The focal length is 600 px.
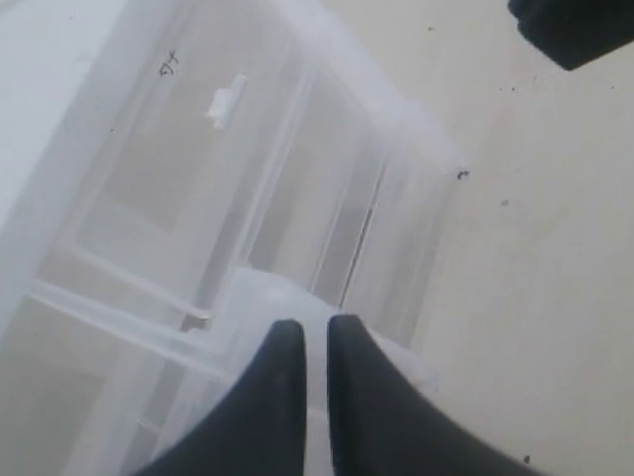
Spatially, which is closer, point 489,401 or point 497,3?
point 489,401

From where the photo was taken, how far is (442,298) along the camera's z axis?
36.1 centimetres

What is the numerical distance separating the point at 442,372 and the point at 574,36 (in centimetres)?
21.4

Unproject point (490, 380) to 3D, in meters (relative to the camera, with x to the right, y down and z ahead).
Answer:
(0.091, 0.074, 0.320)

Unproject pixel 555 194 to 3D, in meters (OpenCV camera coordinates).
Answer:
(0.136, -0.025, 0.349)

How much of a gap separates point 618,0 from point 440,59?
0.310 meters

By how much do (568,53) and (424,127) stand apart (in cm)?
26.1

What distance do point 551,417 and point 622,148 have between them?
0.152 meters

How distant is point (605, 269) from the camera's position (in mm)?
312

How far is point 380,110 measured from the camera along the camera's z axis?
0.467m

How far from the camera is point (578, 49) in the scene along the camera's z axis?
17.3cm

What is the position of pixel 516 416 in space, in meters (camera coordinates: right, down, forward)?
(0.098, 0.088, 0.304)

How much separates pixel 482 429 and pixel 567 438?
0.041m

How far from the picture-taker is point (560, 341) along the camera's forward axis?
308 mm

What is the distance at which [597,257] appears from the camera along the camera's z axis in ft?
1.041

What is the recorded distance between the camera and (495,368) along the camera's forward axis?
32.2 centimetres

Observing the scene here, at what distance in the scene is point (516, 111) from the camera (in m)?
0.393

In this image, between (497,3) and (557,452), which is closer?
(557,452)

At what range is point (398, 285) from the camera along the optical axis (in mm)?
384
